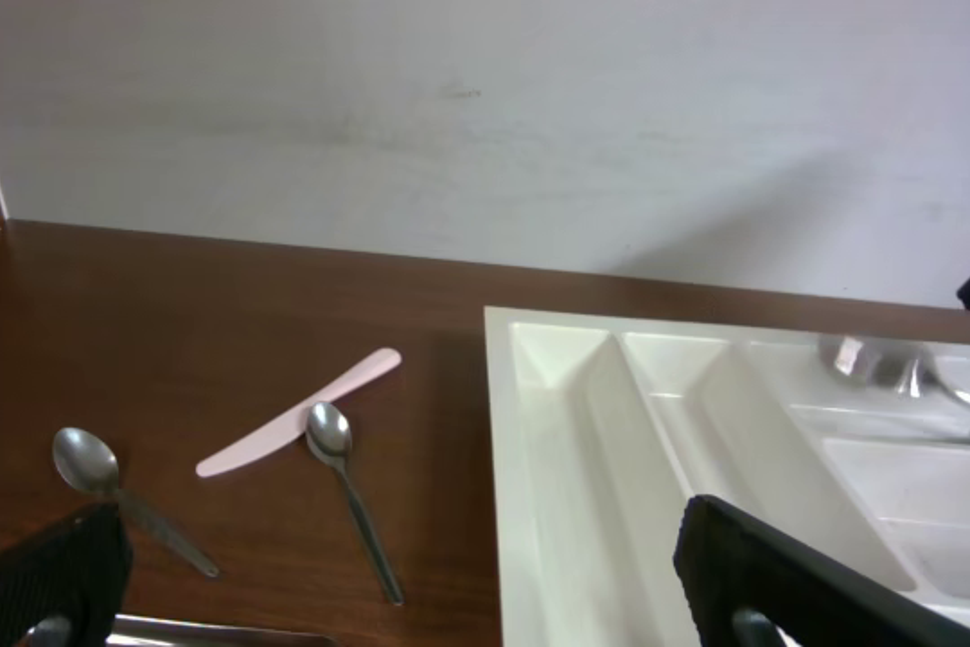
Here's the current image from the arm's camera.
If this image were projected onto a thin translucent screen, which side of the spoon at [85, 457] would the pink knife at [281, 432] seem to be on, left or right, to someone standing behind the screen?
left
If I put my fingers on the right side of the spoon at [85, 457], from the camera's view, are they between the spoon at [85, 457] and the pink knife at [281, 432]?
yes
